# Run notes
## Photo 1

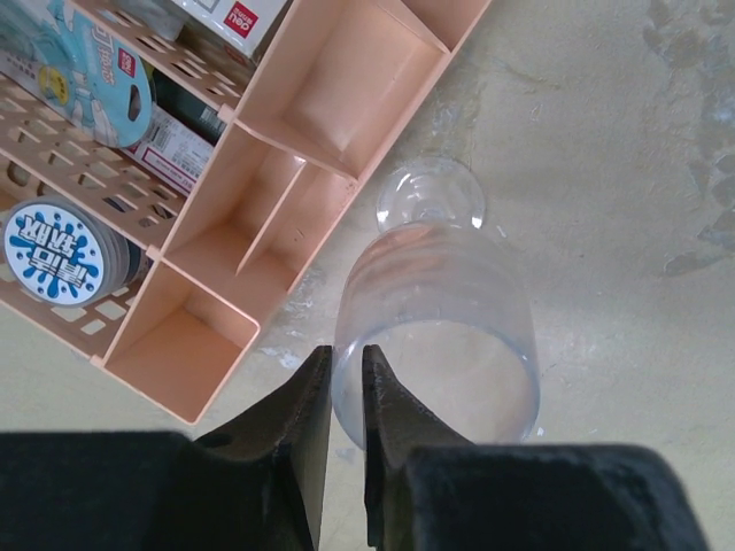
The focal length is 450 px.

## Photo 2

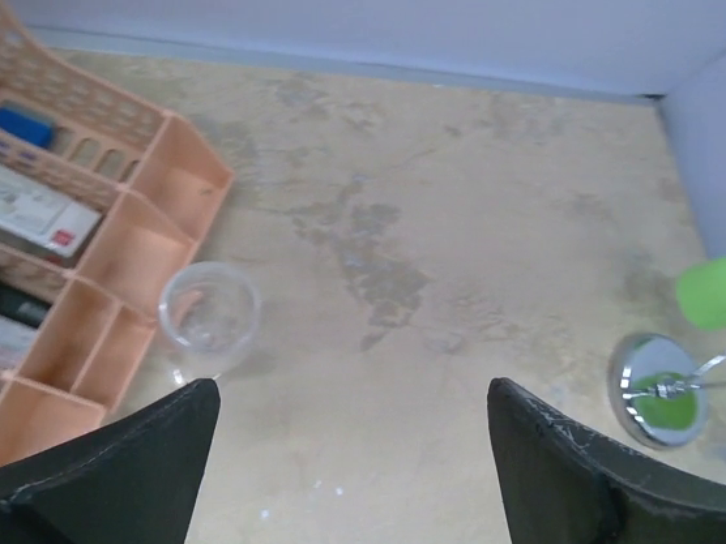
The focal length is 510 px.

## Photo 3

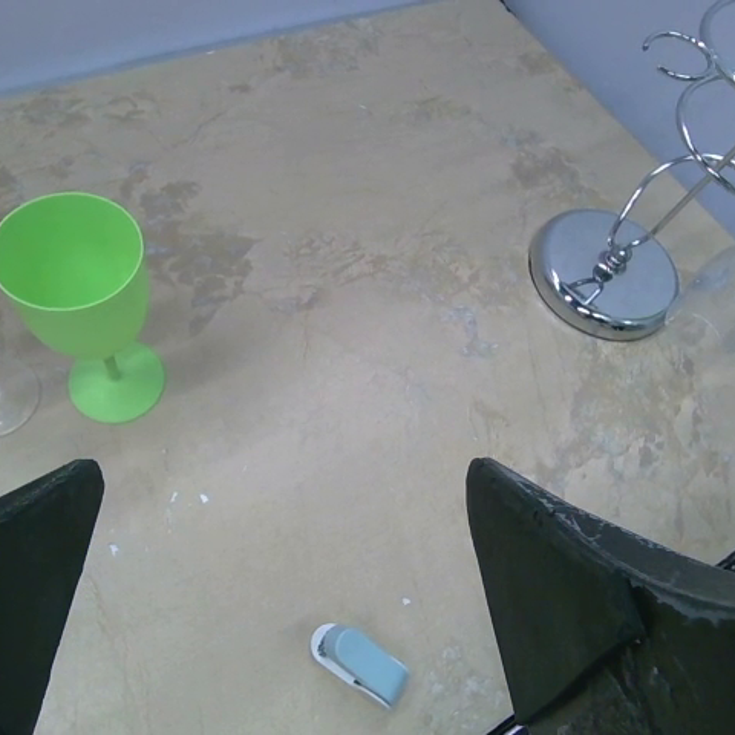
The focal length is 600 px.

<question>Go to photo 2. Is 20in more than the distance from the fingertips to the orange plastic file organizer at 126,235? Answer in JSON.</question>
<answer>{"estimate": true}</answer>
